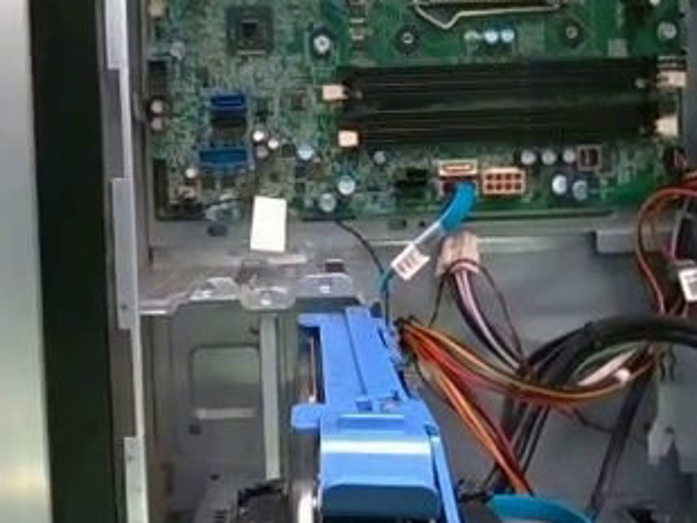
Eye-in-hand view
From the lens, the spot at pixel (603, 357) is about 15.1 in away.
The spot at pixel (515, 465) sits 14.7 in from the camera.
Between the spot at pixel (294, 512) and the spot at pixel (569, 116), the lens is nearest to the spot at pixel (294, 512).
The distance between the lens and the spot at pixel (454, 199) is 16.2 in.
From the spot at pixel (454, 199) to the spot at pixel (515, 465) it is 4.7 in.
The photo places the spot at pixel (269, 165) at a depth of 16.1 in.
The z-distance from the camera to the spot at pixel (677, 179) is 16.1 in.
The Euclidean distance from the spot at pixel (569, 116) to the spot at pixel (269, 165) measures 5.5 in.
